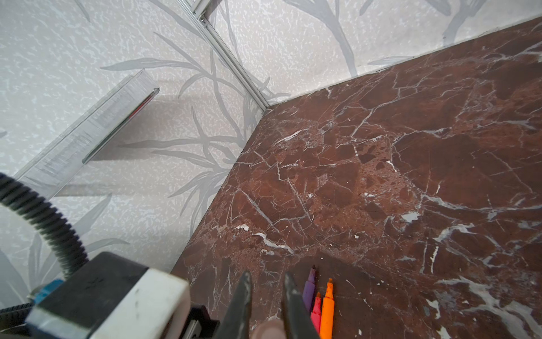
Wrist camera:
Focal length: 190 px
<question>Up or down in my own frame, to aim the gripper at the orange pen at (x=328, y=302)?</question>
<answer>Down</answer>
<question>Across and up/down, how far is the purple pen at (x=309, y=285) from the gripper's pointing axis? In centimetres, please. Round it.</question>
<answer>Right 7 centimetres, then down 19 centimetres</answer>
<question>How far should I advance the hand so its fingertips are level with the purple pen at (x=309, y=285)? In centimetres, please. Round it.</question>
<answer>12 centimetres</answer>
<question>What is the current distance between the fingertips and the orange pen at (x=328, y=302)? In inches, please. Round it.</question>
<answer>9 inches</answer>
